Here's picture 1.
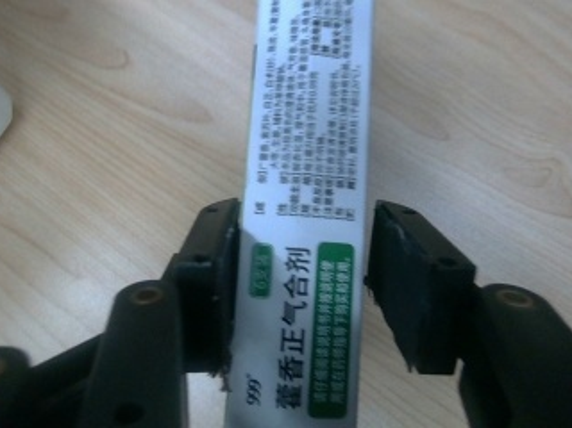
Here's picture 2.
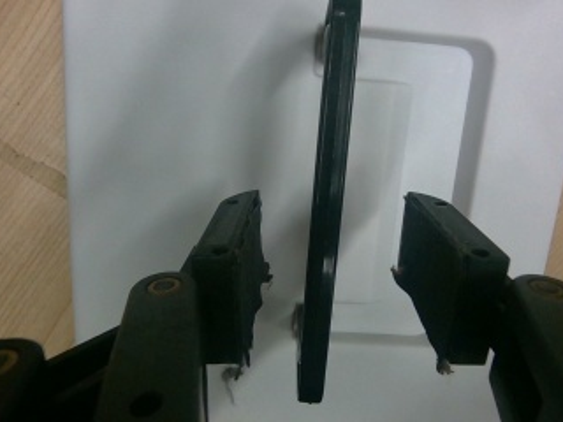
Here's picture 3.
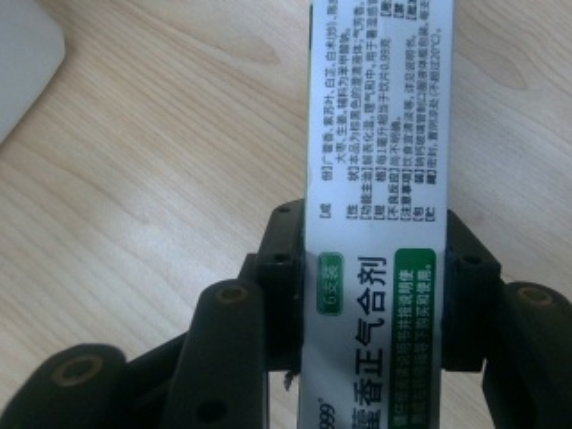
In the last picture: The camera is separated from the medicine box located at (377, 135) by 8.2 cm.
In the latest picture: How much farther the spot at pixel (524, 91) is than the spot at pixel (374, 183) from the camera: 8.0 cm.
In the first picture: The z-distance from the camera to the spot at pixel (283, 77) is 8.9 cm.
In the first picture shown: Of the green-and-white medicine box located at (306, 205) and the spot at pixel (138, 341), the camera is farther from the green-and-white medicine box located at (306, 205).
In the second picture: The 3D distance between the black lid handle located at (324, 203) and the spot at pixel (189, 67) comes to 8.3 cm.
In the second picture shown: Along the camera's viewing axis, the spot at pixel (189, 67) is 13.6 cm out.
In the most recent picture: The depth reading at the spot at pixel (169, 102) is 18.0 cm.
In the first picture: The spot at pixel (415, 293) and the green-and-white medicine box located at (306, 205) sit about 2.9 cm from each other.
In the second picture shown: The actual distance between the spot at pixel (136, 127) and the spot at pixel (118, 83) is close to 1.6 cm.
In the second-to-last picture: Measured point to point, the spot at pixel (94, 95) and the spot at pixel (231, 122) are 4.9 cm apart.
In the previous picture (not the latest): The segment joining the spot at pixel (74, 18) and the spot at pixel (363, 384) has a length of 17.7 cm.
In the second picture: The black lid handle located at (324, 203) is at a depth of 8.4 cm.
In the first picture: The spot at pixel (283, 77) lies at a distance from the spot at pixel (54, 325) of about 15.5 cm.
